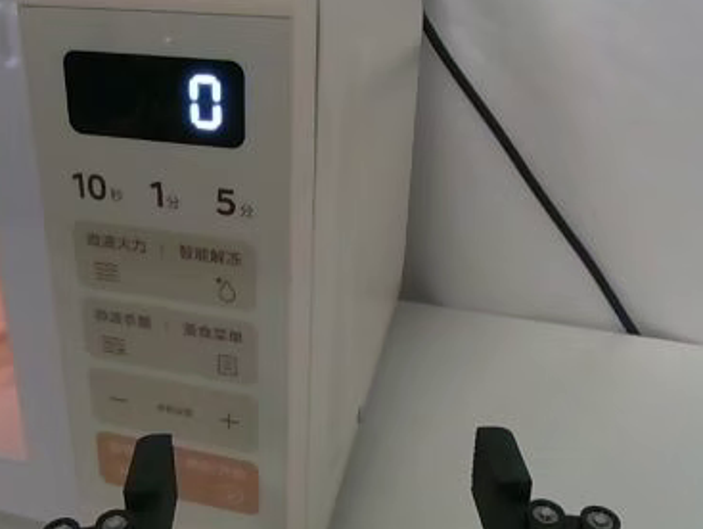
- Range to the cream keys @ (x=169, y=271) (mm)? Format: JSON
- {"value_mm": 223}
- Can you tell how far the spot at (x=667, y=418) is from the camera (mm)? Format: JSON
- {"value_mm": 450}
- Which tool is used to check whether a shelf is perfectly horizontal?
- A spirit level
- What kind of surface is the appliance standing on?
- A plain white surface
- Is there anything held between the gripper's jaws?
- No, nothing
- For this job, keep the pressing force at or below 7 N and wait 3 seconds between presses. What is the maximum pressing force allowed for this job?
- 7 N
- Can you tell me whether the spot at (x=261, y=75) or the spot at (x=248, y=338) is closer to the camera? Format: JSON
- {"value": "spot at (x=261, y=75)"}
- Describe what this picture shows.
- A pale appliance with a lit display and a panel of buttons stands on a white surface, with a black cable behind it and two dark gripper fingers in front.
